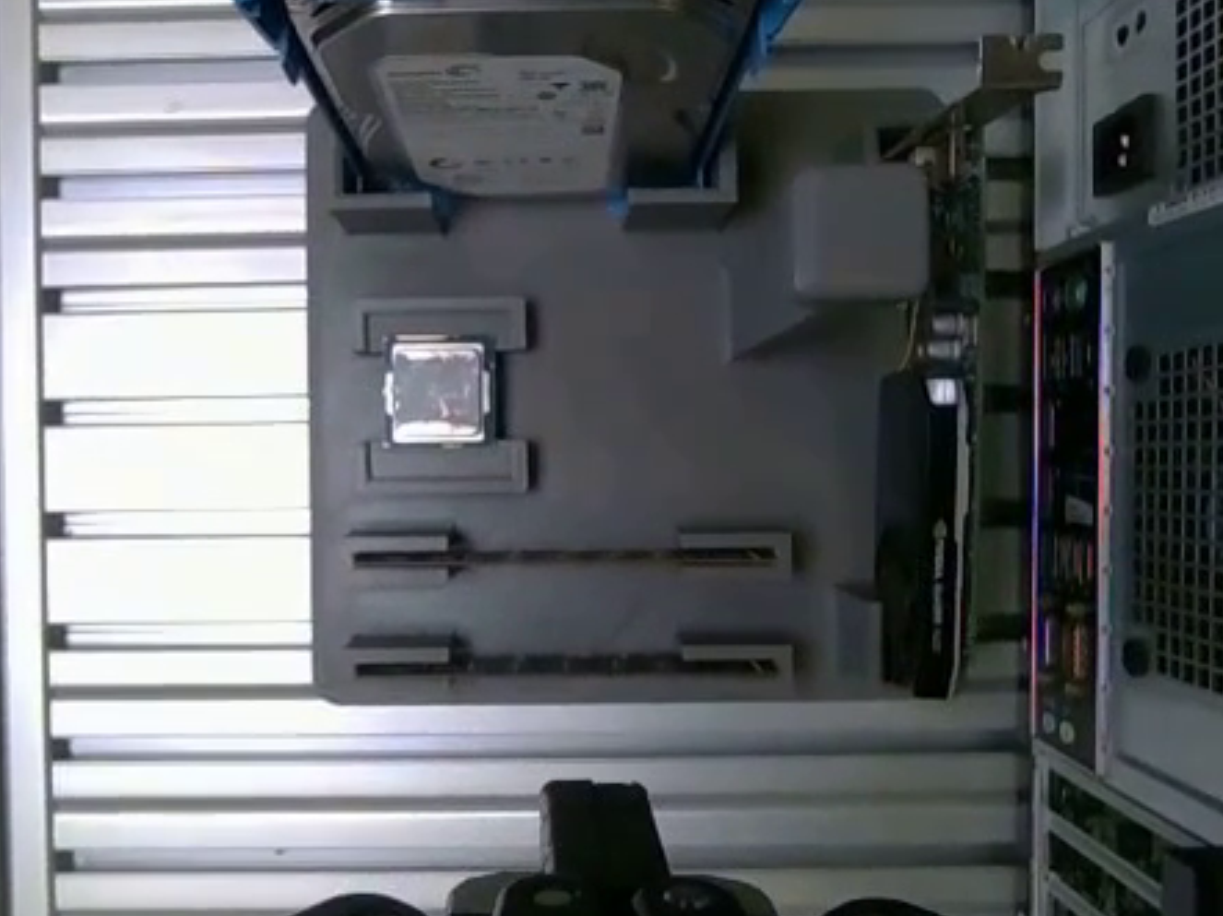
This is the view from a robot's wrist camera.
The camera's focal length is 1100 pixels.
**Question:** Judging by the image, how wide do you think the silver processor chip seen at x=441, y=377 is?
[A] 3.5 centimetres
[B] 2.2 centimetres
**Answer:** [A]

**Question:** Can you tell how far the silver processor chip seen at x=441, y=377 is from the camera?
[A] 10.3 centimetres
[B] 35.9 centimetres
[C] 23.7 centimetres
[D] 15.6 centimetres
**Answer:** [B]

